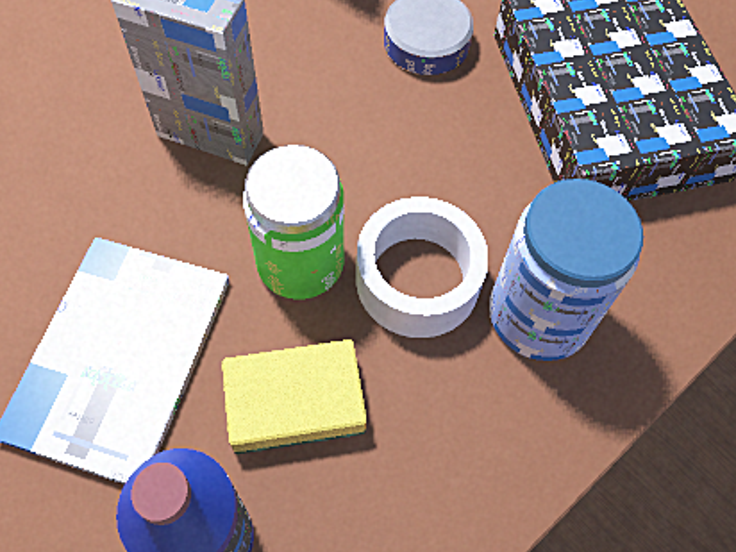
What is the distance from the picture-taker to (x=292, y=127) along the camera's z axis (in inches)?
29.83

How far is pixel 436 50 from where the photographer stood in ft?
2.481

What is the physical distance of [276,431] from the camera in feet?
1.997

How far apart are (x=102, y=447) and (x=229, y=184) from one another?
0.245 meters

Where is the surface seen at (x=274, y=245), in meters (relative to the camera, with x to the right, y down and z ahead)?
(-0.068, -0.022, 0.598)

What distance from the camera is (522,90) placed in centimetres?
76.4

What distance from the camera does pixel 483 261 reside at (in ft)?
2.137

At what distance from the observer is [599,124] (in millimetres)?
691

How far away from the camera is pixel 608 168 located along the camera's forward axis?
672 mm

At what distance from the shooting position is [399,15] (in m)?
0.773

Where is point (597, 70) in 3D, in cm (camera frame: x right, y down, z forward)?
(20.0, -17.9, 71.5)

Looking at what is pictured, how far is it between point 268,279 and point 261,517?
17.6cm

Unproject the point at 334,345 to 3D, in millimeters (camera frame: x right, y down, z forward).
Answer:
(-25, 52, 637)

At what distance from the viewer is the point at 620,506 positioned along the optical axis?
1491 mm
